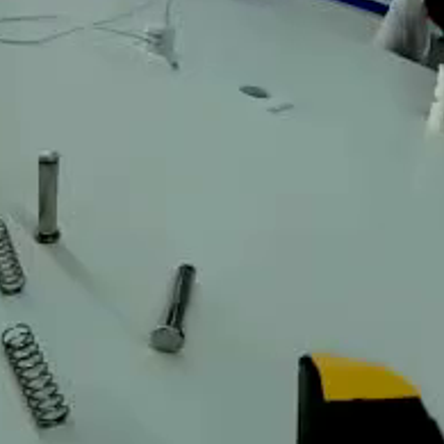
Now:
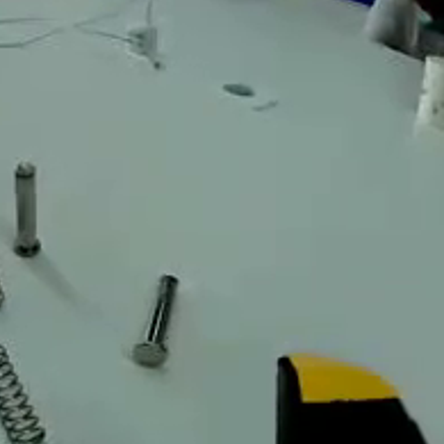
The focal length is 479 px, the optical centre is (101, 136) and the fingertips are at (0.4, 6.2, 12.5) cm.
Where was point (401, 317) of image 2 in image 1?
[412, 315]
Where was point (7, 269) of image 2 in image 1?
[28, 255]
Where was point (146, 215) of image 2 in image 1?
[163, 207]
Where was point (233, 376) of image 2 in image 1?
[249, 365]
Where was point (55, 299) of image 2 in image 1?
[74, 286]
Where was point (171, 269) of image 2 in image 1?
[189, 259]
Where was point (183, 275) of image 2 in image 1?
[199, 264]
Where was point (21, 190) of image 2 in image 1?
[44, 177]
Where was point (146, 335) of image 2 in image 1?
[165, 321]
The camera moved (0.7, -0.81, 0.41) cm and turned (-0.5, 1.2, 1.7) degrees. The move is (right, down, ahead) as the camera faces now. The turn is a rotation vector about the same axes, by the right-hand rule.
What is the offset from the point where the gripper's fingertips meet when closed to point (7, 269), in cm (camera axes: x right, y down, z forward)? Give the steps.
Same point in image 1: (28, 255)
Lens distortion: small
With the camera's turn undone = (28, 255) rotated by (0.5, -1.2, -1.7) degrees = (21, 253)
Parallax in y = 253 - 269 = -16 px
Pixels from centre = 253 - 136 = 117 px
Depth = (focal length · move down - pixels from centre · move ahead) / parallax = (479 · (-0.81) - 117 · 0.41) / (-16) = (-387.99 - 47.97) / (-16) = -435.96 / (-16) = 27.2 cm
Right of the camera ≈ -5.5 cm
Down from the camera ≈ 7.9 cm
From the fingertips = (right, down, depth) - fingertips = (-5.5, 7.9, 27.2) - (0.4, 6.2, 12.5) = (-5.9, 1.7, 14.7) cm
Between the fingers? no
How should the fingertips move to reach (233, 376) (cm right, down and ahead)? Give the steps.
Same point in image 1: (249, 365)
Lens distortion: too large to triangulate
Estimated depth ≈ 20.9 cm
Right of the camera ≈ 6.5 cm
Down from the camera ≈ 11.9 cm
From the fingertips = (right, down, depth) - fingertips = (6.5, 11.9, 20.9) - (0.4, 6.2, 12.5) = (6.1, 5.7, 8.4) cm
Between the fingers? no
